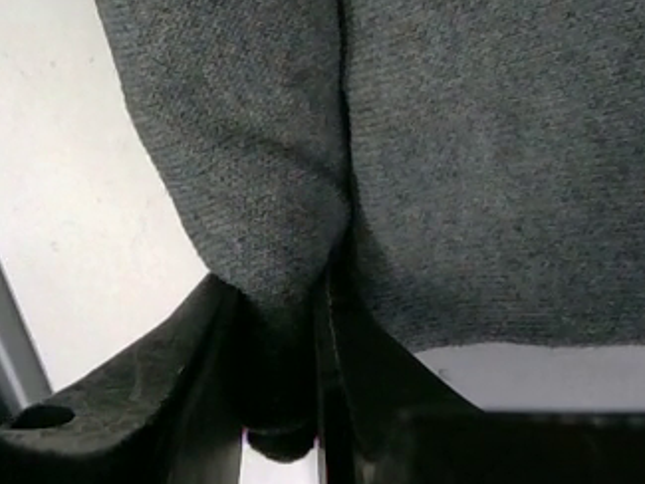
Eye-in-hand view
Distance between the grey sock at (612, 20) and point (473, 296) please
5.1 cm.

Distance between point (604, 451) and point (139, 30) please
9.5 cm.

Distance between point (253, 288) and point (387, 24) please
4.6 cm.

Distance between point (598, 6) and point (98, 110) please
10.9 cm.

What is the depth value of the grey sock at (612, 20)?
9.8 cm.

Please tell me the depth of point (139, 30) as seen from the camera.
11.1 cm.

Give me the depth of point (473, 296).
13.0 cm.

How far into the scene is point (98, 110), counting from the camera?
16.7 cm.

